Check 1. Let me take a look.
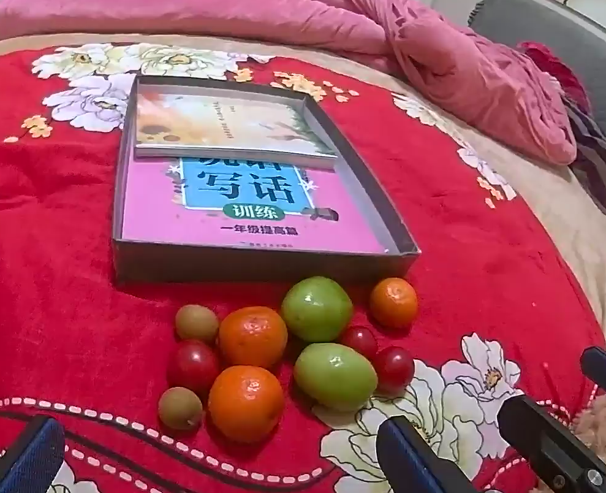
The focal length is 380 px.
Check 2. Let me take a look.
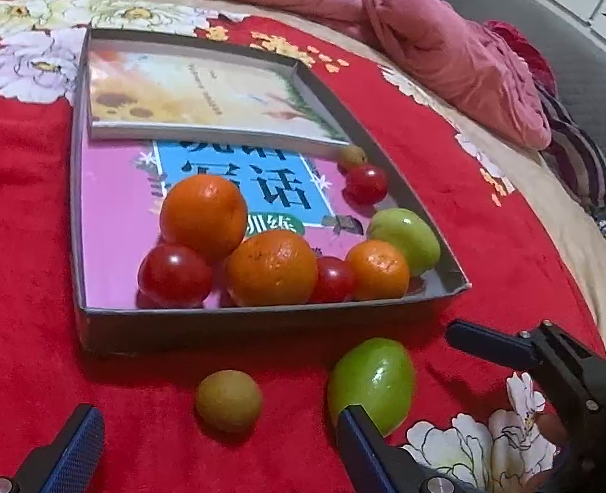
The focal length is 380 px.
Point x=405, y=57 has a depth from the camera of 705 mm.
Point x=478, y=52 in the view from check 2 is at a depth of 642 mm.
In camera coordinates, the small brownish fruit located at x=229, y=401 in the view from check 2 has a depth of 135 mm.
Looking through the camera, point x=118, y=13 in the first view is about 608 mm away.
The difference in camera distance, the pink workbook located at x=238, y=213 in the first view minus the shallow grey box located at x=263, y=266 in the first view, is 53 mm.
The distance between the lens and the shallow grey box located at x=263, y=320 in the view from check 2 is 152 mm.
